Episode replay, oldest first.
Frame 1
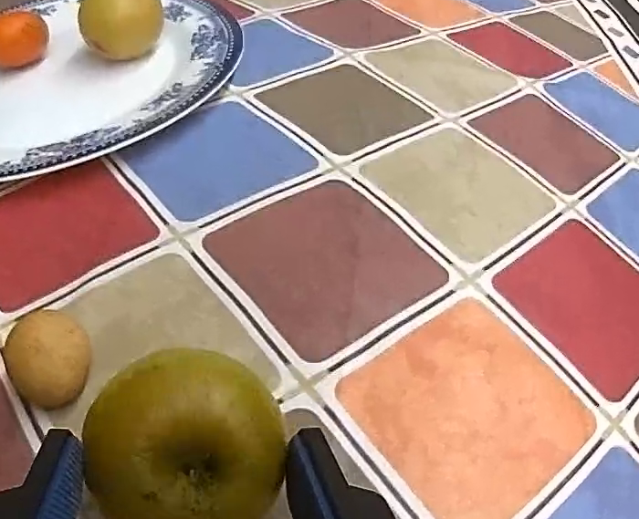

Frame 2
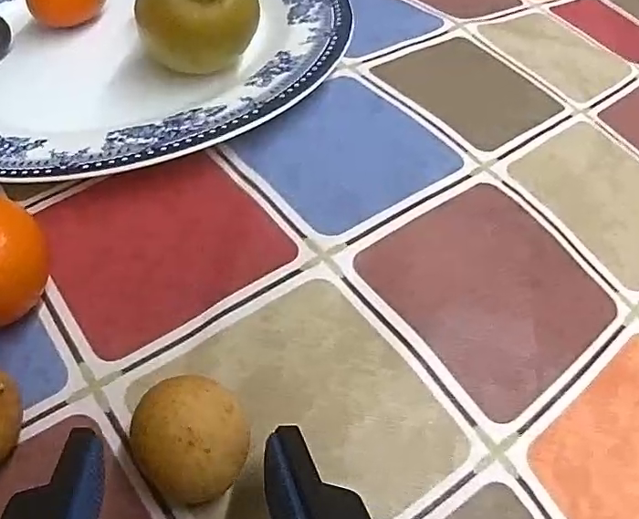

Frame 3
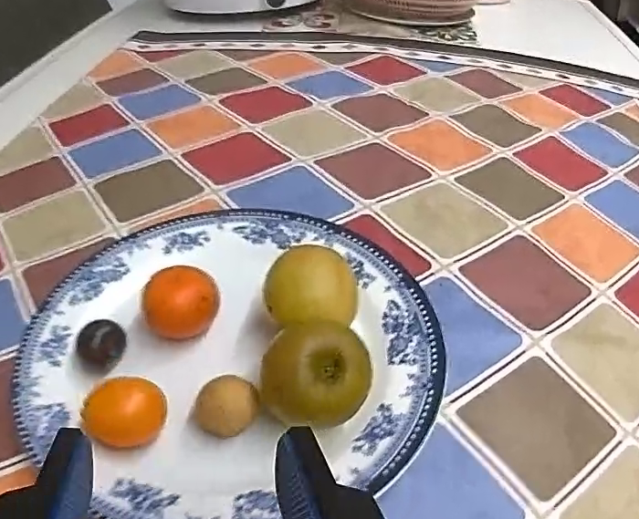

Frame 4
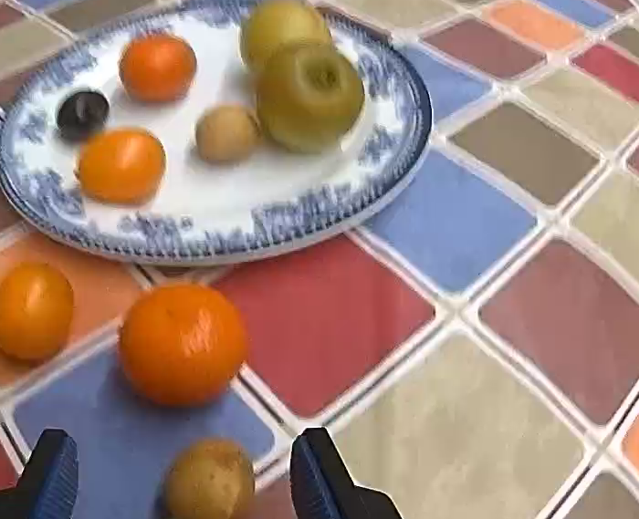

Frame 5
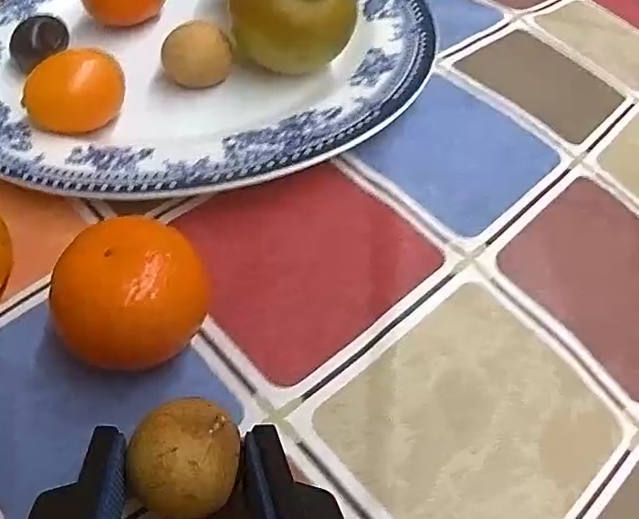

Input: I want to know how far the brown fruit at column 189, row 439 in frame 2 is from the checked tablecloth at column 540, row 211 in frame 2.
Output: approximately 5.6 inches
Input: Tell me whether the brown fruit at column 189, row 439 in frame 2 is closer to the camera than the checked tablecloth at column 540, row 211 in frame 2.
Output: yes
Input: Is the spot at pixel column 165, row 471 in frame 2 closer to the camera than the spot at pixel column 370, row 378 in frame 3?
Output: yes
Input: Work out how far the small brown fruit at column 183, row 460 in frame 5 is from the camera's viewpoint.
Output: approximately 4.0 inches
